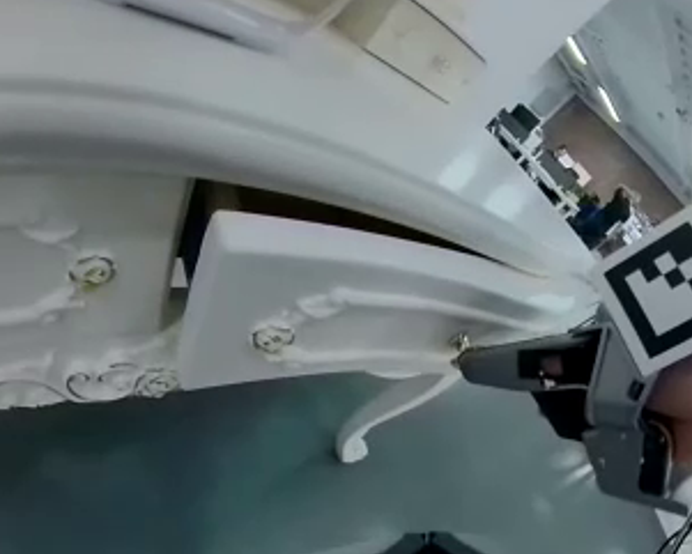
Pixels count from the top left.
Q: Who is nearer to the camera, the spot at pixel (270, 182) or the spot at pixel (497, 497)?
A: spot at pixel (270, 182)
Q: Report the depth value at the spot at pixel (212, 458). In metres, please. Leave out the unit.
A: 0.730
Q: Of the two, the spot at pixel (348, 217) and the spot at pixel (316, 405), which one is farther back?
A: spot at pixel (316, 405)
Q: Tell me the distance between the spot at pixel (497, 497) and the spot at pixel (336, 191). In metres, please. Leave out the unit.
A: 1.265
